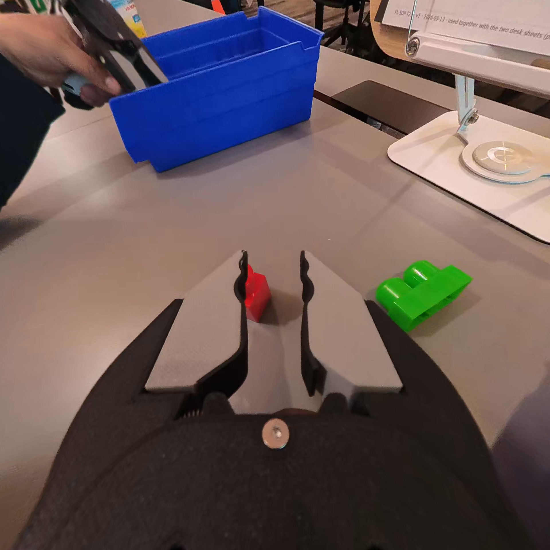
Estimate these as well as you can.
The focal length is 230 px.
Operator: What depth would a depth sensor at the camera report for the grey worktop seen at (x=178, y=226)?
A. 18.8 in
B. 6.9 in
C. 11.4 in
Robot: C
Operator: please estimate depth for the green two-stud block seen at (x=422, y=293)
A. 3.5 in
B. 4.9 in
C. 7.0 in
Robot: C
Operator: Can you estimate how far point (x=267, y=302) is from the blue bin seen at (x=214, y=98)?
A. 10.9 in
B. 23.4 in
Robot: A
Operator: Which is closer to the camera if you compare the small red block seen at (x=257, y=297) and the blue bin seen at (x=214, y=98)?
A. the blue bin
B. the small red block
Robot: B
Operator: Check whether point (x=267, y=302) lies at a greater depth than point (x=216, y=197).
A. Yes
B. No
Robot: B
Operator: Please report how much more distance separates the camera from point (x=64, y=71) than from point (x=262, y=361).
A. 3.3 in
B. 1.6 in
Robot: A
